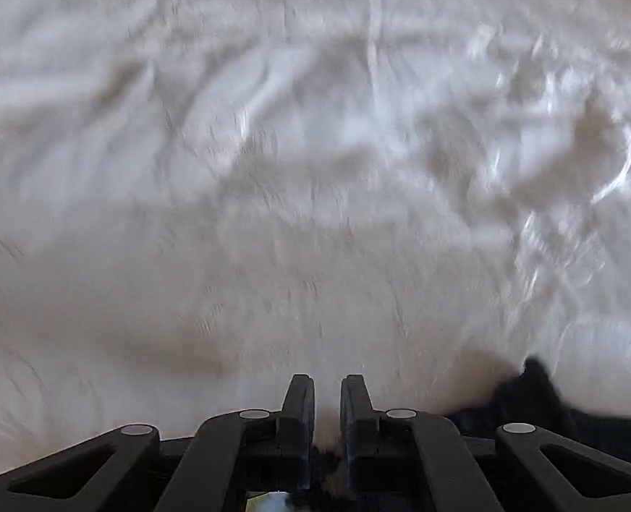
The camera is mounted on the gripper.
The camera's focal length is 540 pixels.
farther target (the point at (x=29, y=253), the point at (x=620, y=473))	the point at (x=29, y=253)
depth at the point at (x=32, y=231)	21.0 centimeters
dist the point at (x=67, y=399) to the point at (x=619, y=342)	24.7 centimeters
